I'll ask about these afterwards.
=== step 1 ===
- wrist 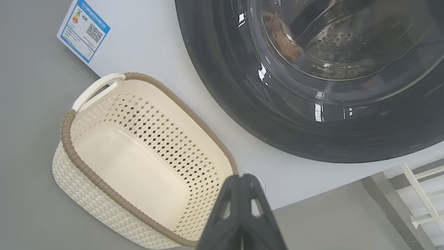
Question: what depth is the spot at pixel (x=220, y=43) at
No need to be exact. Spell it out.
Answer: forty centimetres

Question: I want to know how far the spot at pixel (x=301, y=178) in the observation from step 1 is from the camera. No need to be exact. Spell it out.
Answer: fifty-four centimetres

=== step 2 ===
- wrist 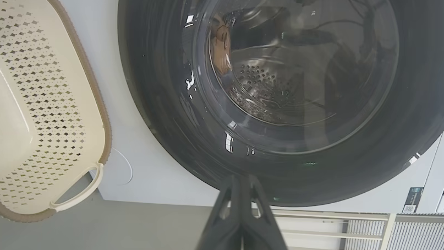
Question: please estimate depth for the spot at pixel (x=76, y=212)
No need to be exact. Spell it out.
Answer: fifty-eight centimetres

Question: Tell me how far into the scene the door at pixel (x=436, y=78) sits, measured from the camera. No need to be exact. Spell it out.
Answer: thirty-one centimetres

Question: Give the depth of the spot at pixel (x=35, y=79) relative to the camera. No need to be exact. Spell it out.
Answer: forty-five centimetres

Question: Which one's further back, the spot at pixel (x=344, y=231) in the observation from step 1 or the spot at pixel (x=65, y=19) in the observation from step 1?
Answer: the spot at pixel (x=344, y=231) in the observation from step 1

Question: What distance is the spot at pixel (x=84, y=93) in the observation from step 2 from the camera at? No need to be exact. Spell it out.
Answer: forty-six centimetres

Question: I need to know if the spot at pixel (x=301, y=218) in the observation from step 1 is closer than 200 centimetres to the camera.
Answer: yes

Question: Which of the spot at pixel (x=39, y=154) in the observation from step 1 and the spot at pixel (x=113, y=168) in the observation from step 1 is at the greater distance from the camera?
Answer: the spot at pixel (x=113, y=168) in the observation from step 1

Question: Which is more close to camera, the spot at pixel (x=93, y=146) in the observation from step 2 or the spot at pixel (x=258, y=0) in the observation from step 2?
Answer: the spot at pixel (x=258, y=0) in the observation from step 2

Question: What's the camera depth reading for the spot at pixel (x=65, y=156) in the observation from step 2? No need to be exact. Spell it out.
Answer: forty-six centimetres

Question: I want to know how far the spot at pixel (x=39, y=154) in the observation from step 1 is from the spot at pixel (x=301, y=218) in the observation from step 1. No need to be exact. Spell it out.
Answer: seventy-three centimetres

